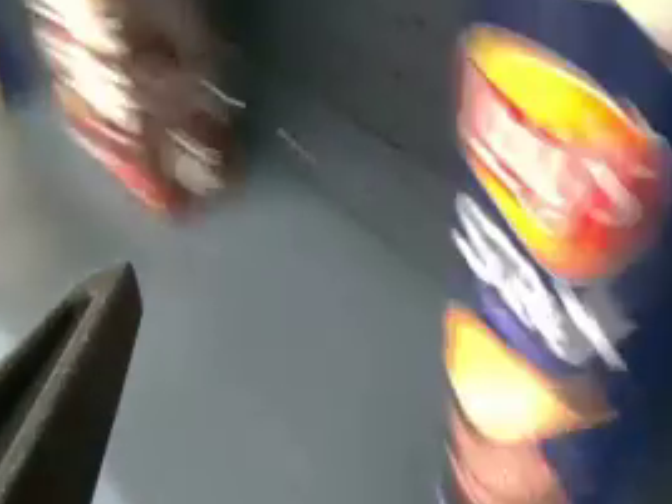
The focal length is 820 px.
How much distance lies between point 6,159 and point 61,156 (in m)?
0.032

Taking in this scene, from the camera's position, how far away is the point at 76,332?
0.104 metres

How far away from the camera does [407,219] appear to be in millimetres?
399

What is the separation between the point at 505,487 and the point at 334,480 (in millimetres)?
83

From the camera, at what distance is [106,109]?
421 millimetres

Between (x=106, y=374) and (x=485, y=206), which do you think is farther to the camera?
(x=485, y=206)

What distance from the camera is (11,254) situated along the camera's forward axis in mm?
443

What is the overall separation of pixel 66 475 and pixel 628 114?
13.3cm

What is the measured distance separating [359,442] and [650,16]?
21.9 centimetres

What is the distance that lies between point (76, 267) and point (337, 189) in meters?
0.139

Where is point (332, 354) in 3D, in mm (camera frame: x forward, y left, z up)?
(373, 1, -47)

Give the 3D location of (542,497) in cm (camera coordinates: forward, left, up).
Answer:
(25.3, -6.6, -7.8)

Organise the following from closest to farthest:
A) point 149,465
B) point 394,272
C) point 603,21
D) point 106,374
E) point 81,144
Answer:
point 106,374 → point 603,21 → point 149,465 → point 394,272 → point 81,144

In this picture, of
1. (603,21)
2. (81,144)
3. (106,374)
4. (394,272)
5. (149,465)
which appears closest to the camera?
(106,374)

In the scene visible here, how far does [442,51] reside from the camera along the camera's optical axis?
32.8cm

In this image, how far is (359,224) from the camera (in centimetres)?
43.5

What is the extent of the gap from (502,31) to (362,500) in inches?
7.68

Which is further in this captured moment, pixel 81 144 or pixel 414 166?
pixel 81 144

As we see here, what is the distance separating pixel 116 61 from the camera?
15.08 inches

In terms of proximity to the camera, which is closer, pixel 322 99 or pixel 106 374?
pixel 106 374

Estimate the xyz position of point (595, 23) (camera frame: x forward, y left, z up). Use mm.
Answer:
(166, -52, 46)

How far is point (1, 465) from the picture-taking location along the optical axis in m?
0.084

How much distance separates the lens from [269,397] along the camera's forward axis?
0.355 metres
